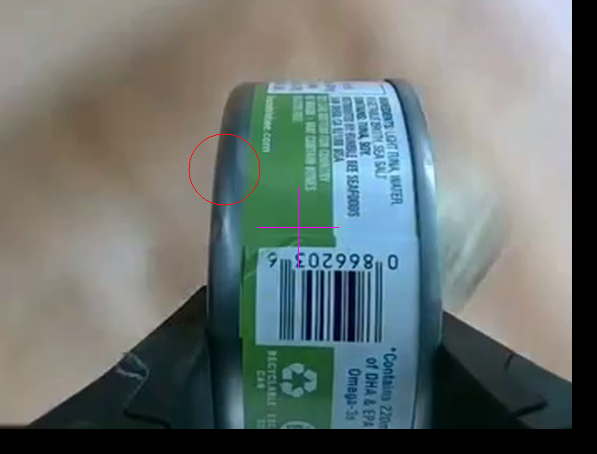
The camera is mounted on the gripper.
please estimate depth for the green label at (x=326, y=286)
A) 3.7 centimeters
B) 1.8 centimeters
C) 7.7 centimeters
C) 7.7 centimeters
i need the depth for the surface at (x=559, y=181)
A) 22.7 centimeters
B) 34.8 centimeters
B) 34.8 centimeters
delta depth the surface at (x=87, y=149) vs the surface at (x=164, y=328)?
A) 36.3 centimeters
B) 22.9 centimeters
B) 22.9 centimeters
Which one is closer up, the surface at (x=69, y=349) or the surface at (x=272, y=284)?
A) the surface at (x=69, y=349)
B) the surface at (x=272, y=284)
B) the surface at (x=272, y=284)
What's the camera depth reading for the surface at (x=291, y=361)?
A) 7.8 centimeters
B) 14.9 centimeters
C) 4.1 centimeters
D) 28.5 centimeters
A) 7.8 centimeters
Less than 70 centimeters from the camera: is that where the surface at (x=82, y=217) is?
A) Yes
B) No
A) Yes
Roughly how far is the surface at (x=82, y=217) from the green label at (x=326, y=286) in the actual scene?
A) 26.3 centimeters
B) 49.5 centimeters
A) 26.3 centimeters
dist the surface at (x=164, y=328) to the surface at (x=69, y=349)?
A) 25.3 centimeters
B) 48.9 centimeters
A) 25.3 centimeters
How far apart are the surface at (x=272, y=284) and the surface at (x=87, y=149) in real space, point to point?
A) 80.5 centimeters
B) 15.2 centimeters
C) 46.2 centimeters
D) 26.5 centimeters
D) 26.5 centimeters
